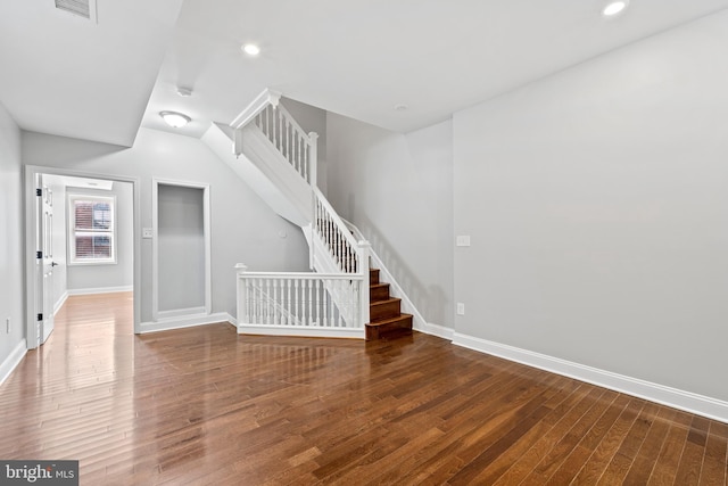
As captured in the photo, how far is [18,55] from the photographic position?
209 cm

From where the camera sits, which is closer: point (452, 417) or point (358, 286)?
point (452, 417)

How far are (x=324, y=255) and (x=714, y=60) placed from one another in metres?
4.12

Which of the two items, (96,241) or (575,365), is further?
(96,241)

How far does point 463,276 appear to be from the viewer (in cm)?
361

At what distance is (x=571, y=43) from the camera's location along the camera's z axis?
2.43 meters

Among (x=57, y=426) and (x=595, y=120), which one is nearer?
(x=57, y=426)

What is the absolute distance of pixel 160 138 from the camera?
436 cm

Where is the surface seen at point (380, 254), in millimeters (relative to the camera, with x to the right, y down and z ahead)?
(261, 180, 4875)

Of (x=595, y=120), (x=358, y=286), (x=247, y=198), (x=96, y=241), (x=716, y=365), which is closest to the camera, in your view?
(x=716, y=365)

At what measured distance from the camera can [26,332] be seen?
3.46 m

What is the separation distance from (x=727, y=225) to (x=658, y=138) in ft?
2.49

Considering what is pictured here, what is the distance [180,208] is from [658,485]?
5.65 meters

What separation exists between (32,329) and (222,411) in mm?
3032

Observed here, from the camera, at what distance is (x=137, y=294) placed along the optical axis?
163 inches

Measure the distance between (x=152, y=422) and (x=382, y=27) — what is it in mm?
3168

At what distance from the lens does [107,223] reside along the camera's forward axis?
7.76 meters

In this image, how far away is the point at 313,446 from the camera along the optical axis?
182cm

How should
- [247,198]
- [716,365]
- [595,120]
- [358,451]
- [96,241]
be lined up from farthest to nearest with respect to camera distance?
[96,241] > [247,198] > [595,120] > [716,365] > [358,451]

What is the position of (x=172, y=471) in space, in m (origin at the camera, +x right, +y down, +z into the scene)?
(-1.01, 1.20, 1.62)

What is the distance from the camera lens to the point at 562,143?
2.82 metres

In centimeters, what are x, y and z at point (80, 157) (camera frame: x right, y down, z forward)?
(-352, -106, 381)

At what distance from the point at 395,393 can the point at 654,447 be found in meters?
1.60
